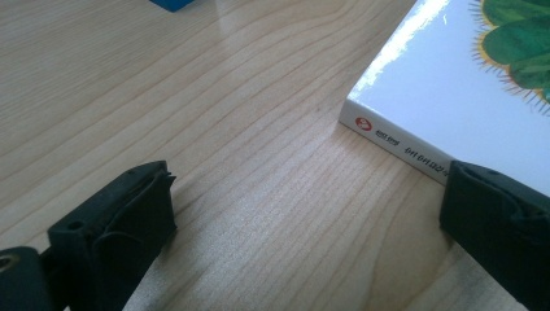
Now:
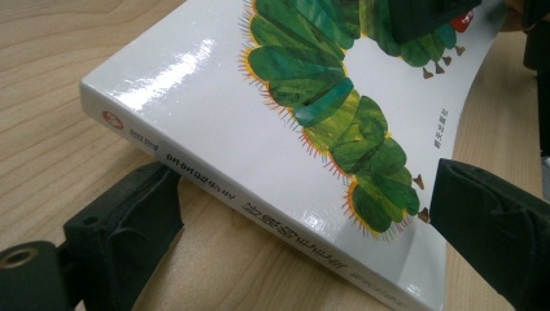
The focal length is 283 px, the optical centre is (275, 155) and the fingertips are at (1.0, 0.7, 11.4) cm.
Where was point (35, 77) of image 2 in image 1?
[265, 50]
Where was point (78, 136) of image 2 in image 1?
[306, 100]
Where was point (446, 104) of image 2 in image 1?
out of view
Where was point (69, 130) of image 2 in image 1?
[298, 94]
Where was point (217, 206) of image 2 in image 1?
[431, 185]
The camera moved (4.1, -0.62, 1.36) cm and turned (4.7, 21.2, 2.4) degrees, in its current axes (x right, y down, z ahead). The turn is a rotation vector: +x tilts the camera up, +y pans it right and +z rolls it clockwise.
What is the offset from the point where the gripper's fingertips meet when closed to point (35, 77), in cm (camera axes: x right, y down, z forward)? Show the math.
In image 1: (265, 50)
Lens distortion: small
With the camera's turn undone = (265, 50) rotated by (-4.7, -21.2, -2.4) degrees = (151, 71)
Shift in x = 151 - 35 = 116 px
Pixels from centre = 151 - 275 = -124 px
Depth = (focal length · move right - pixels from centre · move ahead) / shift = (283 · 4.1 - (-124) · 1.36) / 116 = (1160.3 - (-168.64)) / 116 = 1328.94 / 116 = 11.5 cm
Right of the camera ≈ -9.9 cm
Down from the camera ≈ -3.2 cm
Offset = (right, down, depth) - fingertips = (-9.9, -3.2, 11.5) - (1.0, 0.7, 11.4) = (-10.9, -3.9, 0.1) cm
Between the fingers? no
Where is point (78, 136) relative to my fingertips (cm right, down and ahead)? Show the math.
In image 1: (306, 100)
Lens distortion: small
With the camera's turn undone = (306, 100) rotated by (-4.7, -21.2, -2.4) degrees = (198, 124)
Shift in x = 198 - 78 = 120 px
Pixels from centre = 198 - 275 = -77 px
Depth = (focal length · move right - pixels from centre · move ahead) / shift = (283 · 4.1 - (-77) · 1.36) / 120 = (1160.3 - (-104.72)) / 120 = 1265.02 / 120 = 10.5 cm
Right of the camera = (x - centre x) · depth / focal length = (78 - 275) · 10.5 / 283 = -7.3 cm
Down from the camera = (y - centre y) · depth / focal length = (136 - 155) · 10.5 / 283 = -0.7 cm
Offset = (right, down, depth) - fingertips = (-7.3, -0.7, 10.5) - (1.0, 0.7, 11.4) = (-8.3, -1.4, -0.9) cm
Between the fingers? no
